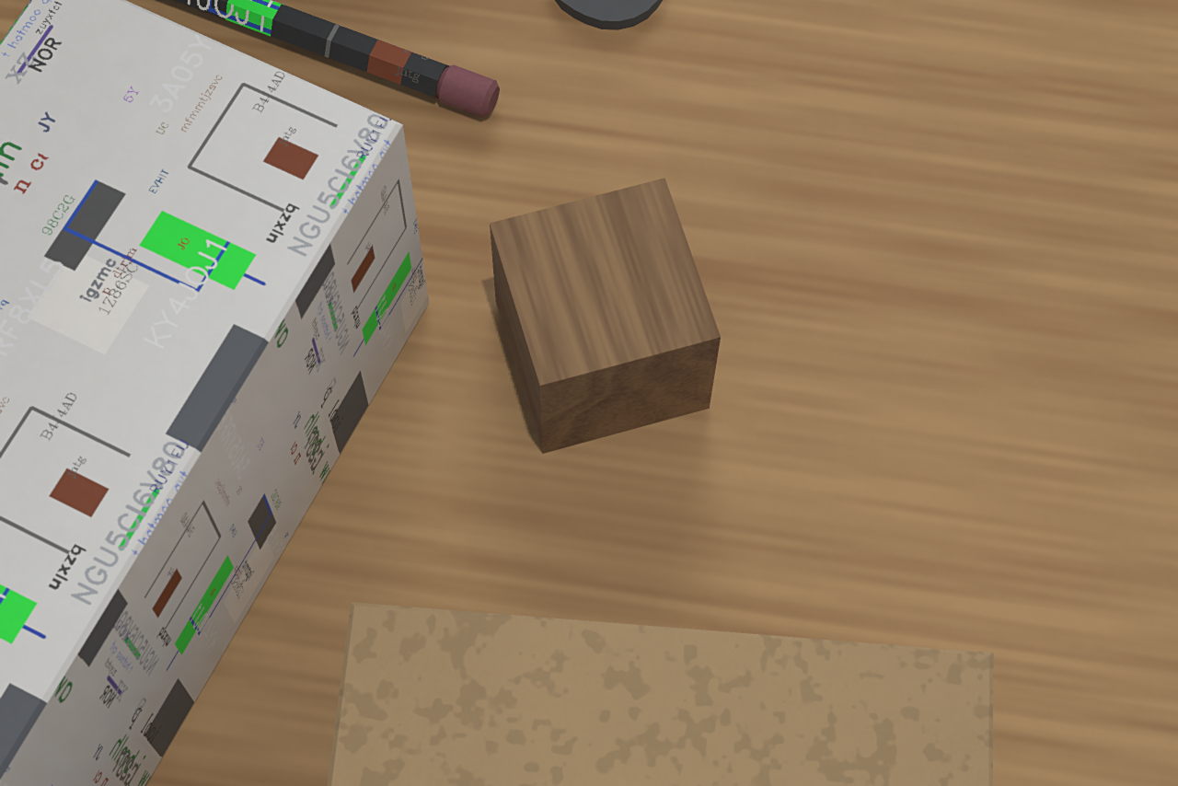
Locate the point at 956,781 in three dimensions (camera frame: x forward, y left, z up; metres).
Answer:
(0.336, -0.059, -0.063)

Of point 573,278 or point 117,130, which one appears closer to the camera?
point 117,130

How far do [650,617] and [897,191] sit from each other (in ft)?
0.334

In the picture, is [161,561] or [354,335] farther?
[354,335]

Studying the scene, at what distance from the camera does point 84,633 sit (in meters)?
0.308

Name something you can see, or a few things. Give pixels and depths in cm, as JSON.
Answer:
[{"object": "cube", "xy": [605, 315], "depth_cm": 36.9}]

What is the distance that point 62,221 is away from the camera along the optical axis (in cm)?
33.4

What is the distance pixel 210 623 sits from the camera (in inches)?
14.27

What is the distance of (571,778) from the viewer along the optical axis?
335 millimetres

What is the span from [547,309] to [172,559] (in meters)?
0.082

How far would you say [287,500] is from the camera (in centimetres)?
37.4

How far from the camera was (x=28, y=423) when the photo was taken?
32.0cm

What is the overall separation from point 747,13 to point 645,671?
156 millimetres

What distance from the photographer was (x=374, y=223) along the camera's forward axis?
35.1cm

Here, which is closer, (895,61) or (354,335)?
(354,335)

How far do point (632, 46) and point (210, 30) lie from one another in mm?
87

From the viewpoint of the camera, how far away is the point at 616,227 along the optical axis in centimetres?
37.6

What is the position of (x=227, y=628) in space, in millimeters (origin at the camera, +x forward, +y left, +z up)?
(374, 65, -42)
